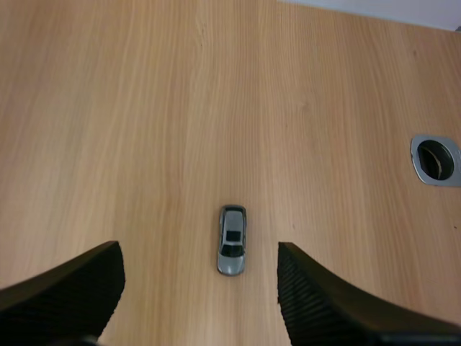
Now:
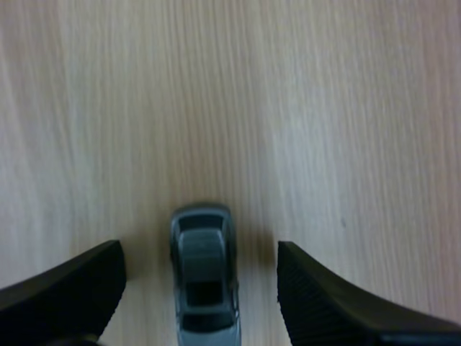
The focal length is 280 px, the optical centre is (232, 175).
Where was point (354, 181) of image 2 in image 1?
[296, 209]
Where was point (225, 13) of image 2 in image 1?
[248, 139]
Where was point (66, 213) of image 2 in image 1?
[178, 205]
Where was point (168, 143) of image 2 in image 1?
[221, 183]
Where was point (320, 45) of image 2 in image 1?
[283, 154]
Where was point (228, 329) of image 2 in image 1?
[240, 256]
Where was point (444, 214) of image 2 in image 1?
[338, 229]
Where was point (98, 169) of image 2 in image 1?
[193, 190]
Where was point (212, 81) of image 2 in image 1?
[241, 162]
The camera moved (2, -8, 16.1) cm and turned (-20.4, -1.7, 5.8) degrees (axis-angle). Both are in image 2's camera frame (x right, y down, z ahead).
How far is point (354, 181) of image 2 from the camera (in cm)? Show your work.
Same point in image 1: (296, 209)
Lens distortion: small
Corrected for the turn = (296, 209) rotated by (20.4, 1.7, -5.8) degrees = (305, 101)
Shift in y = 101 - 181 = -80 px
Pixels from centre = 101 - 175 = -74 px
Depth = (focal length * move down - pixels from centre * move ahead) / shift = (280 * (-8) - (-74) * 16.1) / (-80) = (-2240 - (-1191.4)) / (-80) = -1048.6 / (-80) = 13.1 cm
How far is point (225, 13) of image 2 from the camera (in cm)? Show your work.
Same point in image 1: (248, 139)
Lens distortion: small
Corrected for the turn = (248, 139) rotated by (20.4, 1.7, -5.8) degrees = (249, 26)
Shift in x = 249 - 225 = 24 px
Pixels from centre = 249 - 232 = 17 px
Depth = (focal length * move right - pixels from centre * move ahead) / shift = (280 * 2 - 17 * 16.1) / 24 = (560 - 273.7) / 24 = 286.3 / 24 = 11.9 cm
